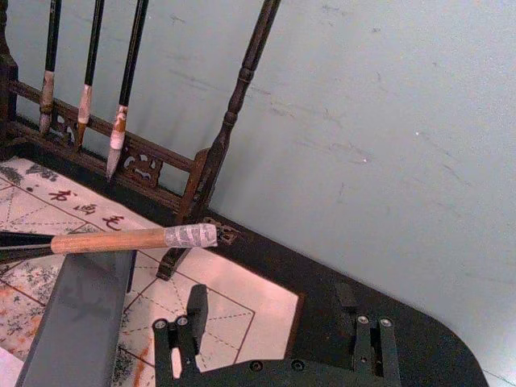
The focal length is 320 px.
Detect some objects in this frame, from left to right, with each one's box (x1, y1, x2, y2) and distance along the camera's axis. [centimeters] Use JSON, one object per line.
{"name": "calligraphy practice mat", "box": [0, 158, 298, 387], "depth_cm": 31.1}
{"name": "black calligraphy brush", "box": [0, 223, 217, 264], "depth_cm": 20.6}
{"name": "wooden brush stand", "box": [0, 0, 280, 280], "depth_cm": 32.9}
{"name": "gray box", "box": [16, 251, 136, 387], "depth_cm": 17.1}
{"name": "black calligraphy brush", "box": [40, 0, 61, 135], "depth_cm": 31.2}
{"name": "black calligraphy brush", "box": [75, 0, 104, 150], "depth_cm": 30.8}
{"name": "black calligraphy brush", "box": [106, 0, 148, 181], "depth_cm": 30.9}

